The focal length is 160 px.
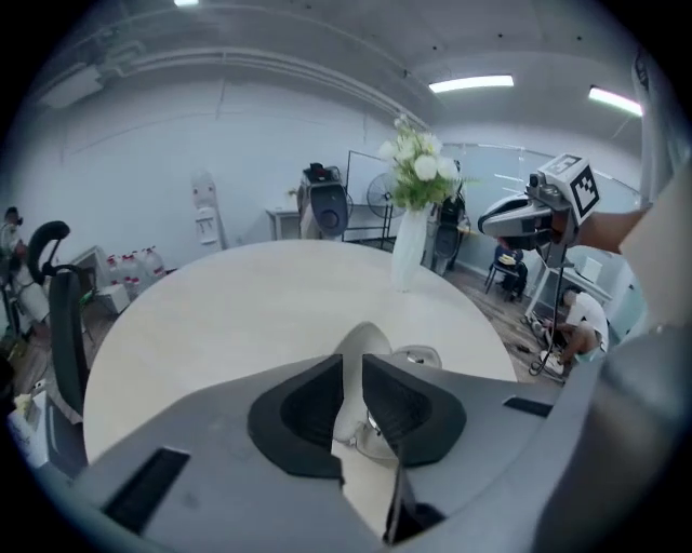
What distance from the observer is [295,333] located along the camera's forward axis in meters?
0.28

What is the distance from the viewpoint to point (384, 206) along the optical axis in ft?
9.64

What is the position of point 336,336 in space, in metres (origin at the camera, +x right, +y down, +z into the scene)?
(-0.021, 0.111, 0.287)

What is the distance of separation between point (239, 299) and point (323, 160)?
2825 mm

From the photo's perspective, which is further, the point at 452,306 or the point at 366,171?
the point at 366,171

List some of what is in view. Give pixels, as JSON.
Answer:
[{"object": "case", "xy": [366, 349]}, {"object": "glasses", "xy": [373, 430]}]

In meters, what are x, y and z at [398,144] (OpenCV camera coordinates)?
(0.093, -0.246, 0.249)

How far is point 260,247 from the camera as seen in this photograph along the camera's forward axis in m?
0.66

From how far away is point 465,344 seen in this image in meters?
0.27

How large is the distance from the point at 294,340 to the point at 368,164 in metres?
3.15

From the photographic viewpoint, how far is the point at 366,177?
8.752 ft

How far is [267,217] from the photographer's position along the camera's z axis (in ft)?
7.42

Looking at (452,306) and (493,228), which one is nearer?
(493,228)

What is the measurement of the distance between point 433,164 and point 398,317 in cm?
30.1

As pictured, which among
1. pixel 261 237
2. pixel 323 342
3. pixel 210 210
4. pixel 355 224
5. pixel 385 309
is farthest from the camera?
pixel 355 224

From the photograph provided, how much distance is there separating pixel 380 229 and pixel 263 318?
349.3cm

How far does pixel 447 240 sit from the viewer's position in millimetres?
2133

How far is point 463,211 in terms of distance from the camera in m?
1.88
